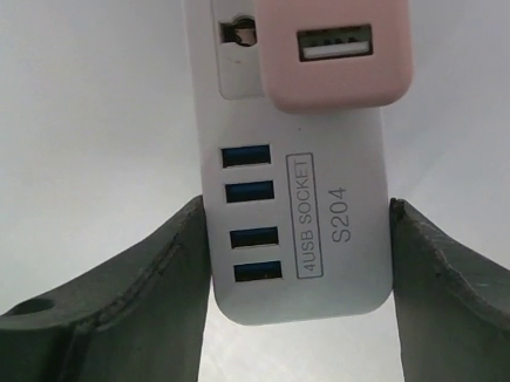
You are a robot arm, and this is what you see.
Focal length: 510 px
Query: Say someone nudges the white power strip straight away from the middle of the picture. Would it slide left or right?
Result: right
Query: If I flick the white power strip sideways toward whichever left-or-right border of the image is farthest, does it go right or left?
Result: left
